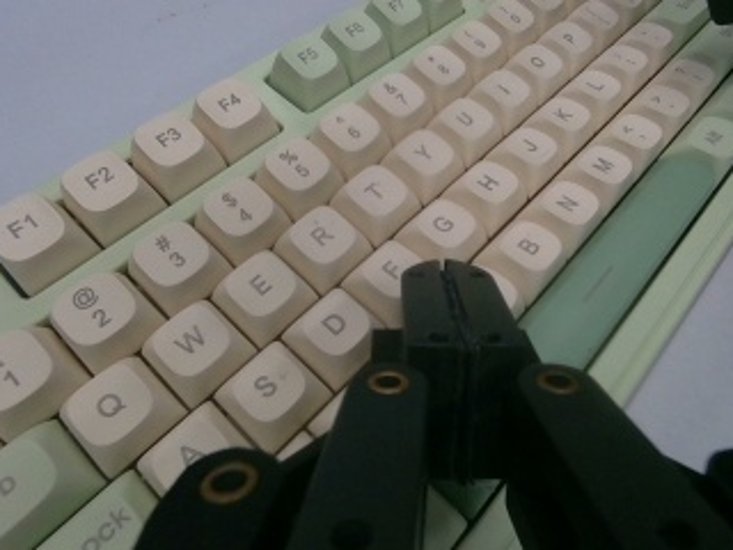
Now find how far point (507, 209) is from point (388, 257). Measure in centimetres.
3.6 centimetres
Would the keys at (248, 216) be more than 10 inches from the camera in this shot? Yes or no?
no
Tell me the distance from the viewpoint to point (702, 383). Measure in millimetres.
132 millimetres
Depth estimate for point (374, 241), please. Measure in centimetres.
12.5 centimetres
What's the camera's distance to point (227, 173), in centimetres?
13.4 centimetres
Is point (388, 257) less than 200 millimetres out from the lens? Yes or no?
yes
